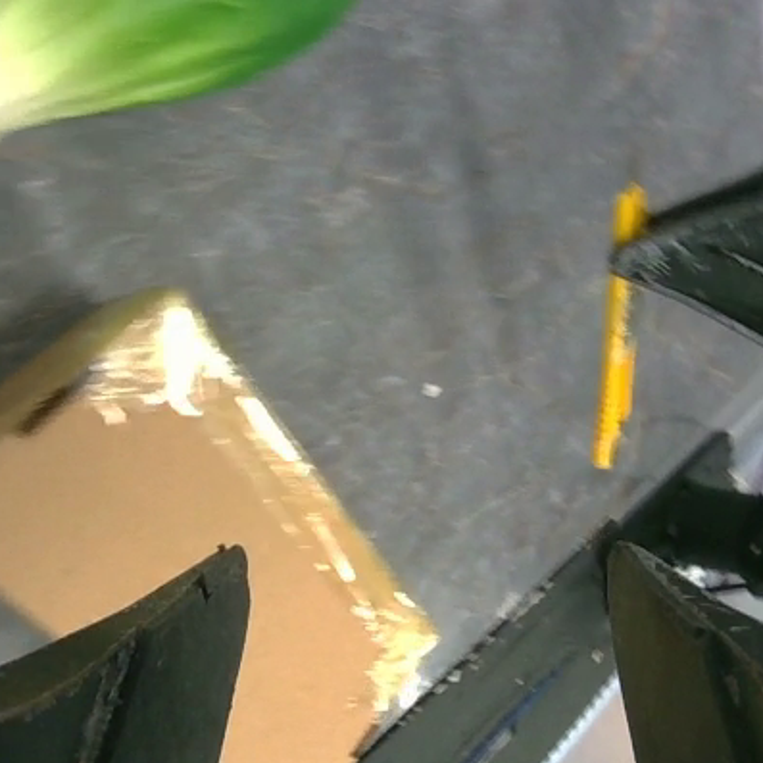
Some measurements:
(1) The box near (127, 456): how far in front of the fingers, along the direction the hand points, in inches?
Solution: 2.4
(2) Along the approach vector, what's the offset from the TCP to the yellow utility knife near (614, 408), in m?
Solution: 0.152
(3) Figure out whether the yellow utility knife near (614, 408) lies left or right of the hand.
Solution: right
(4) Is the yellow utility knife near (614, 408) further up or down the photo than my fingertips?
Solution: up
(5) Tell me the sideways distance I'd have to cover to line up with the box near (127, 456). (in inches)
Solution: 3.4 to the left
